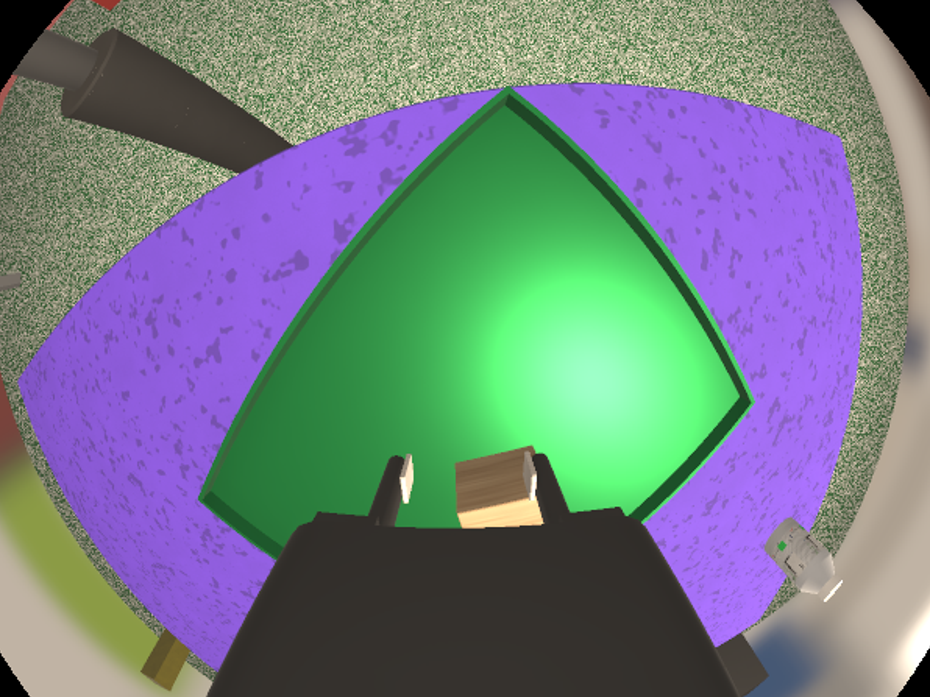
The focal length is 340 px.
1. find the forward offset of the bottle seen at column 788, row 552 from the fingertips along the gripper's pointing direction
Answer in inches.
Roughly 1.3 in ahead of the tips.
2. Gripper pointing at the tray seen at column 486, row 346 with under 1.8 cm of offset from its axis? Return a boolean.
false
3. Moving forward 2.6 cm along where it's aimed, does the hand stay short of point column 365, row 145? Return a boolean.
true
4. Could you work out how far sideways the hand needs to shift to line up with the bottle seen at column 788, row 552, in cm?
Just about 35.1 cm to the right.
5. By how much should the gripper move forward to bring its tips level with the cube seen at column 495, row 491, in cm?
Close to 1.8 cm.
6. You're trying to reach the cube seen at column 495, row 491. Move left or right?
The answer is right.
